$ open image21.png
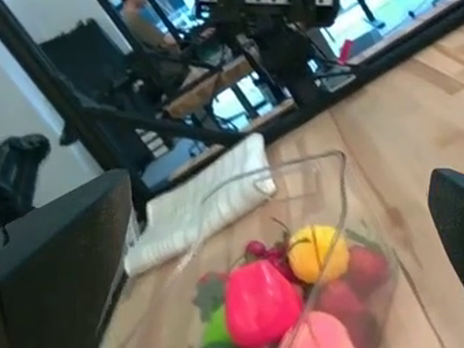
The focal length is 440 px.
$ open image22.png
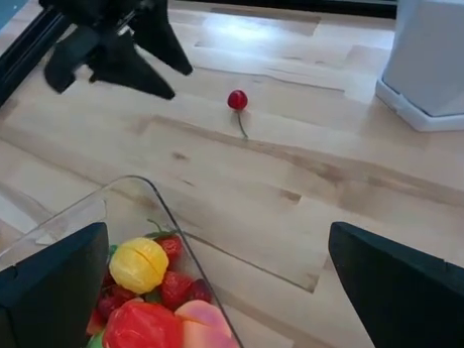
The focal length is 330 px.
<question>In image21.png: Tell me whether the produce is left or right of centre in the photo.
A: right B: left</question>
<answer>A</answer>
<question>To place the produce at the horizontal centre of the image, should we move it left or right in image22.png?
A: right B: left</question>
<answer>A</answer>
